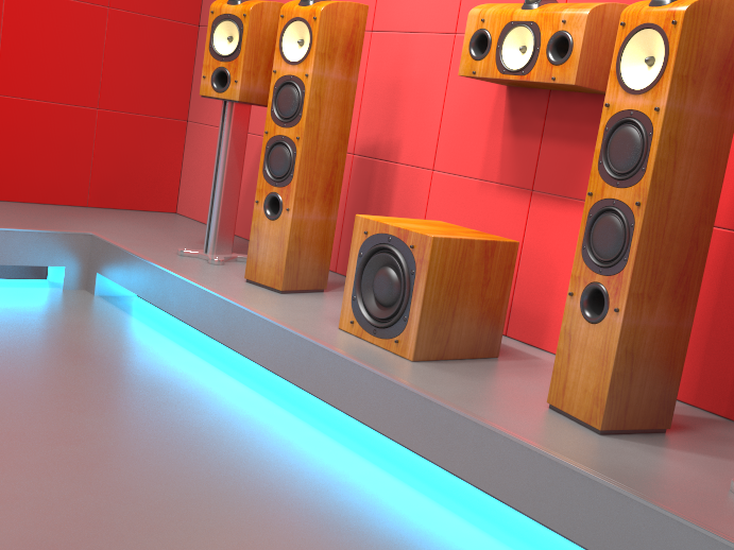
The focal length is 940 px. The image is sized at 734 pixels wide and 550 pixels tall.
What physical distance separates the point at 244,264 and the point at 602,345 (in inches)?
75.5

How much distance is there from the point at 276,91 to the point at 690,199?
1.62 meters

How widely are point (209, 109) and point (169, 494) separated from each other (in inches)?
120

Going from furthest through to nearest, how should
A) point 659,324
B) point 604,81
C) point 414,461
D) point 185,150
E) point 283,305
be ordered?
point 185,150
point 283,305
point 604,81
point 414,461
point 659,324

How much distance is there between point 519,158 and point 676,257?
1039 millimetres

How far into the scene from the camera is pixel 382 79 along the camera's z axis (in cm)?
374

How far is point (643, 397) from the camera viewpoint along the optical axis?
226 cm

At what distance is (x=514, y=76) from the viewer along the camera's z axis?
2.88m

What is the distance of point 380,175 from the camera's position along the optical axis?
3.74 meters

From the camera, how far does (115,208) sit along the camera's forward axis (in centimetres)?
490

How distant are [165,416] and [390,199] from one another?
1430 millimetres

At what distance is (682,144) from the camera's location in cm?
214

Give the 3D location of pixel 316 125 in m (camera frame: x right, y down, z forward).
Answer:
(-0.18, -0.52, 3.27)

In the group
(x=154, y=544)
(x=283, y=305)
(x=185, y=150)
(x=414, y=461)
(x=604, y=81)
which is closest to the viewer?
(x=154, y=544)

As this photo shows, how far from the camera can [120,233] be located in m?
4.13

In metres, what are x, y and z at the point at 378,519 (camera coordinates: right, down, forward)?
(0.03, 0.56, 2.16)

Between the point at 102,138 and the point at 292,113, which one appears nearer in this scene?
the point at 292,113

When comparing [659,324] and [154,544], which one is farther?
[659,324]

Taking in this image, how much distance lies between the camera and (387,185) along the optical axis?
3.71 meters

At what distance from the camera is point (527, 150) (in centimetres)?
314

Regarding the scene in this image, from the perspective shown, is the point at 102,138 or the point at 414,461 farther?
the point at 102,138

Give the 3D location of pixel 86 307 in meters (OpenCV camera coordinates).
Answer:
(-1.12, 0.13, 3.75)

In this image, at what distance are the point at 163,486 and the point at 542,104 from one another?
175 centimetres
